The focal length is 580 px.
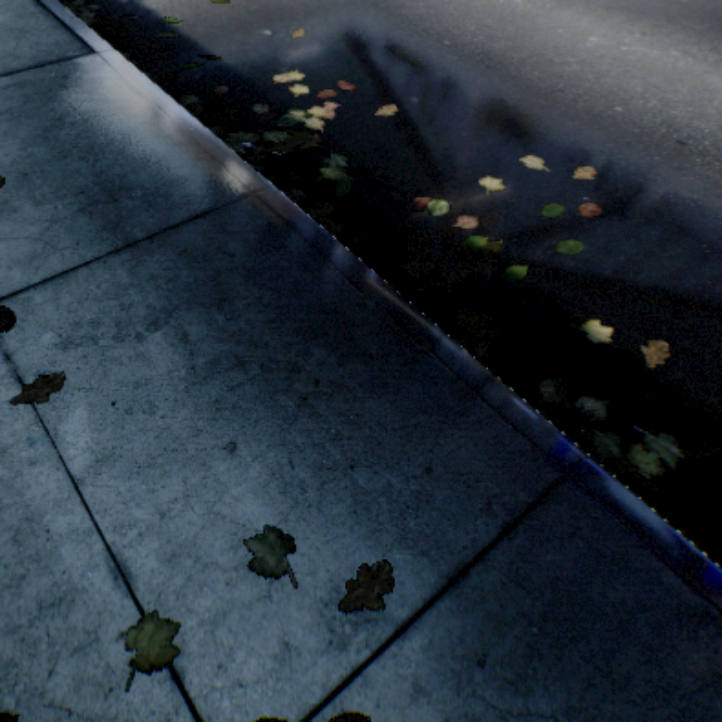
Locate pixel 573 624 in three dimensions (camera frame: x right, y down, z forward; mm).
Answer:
(583, 729, 1860)

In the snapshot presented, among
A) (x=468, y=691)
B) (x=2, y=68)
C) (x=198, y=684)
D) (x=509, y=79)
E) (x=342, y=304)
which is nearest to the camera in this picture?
(x=198, y=684)

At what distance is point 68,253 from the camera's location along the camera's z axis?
2428mm

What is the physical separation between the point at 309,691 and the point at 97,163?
8.37 ft

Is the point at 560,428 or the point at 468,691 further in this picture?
the point at 560,428

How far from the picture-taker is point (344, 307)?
2456 millimetres

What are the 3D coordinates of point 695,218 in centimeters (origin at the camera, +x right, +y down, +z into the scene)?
(186, -83, 349)

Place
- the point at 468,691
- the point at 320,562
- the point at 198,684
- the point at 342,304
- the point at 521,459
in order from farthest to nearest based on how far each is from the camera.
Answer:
1. the point at 342,304
2. the point at 521,459
3. the point at 320,562
4. the point at 468,691
5. the point at 198,684

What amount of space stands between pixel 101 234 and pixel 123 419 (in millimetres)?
1006

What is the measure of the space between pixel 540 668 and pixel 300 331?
4.32ft

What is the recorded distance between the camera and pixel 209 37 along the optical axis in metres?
4.24

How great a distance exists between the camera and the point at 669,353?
2.83 metres

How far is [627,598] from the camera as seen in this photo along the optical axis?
1.93 meters

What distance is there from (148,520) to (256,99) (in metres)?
2.98

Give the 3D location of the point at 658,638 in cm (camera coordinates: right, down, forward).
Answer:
(82, 76, 188)

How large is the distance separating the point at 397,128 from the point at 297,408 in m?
2.36

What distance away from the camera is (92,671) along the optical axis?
62.1 inches

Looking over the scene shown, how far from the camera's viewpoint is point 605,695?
5.79 ft

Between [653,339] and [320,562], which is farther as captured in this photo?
[653,339]

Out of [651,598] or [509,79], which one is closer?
[651,598]

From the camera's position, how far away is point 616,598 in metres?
1.92

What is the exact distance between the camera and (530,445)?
219 centimetres

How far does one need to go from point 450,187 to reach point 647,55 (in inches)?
107
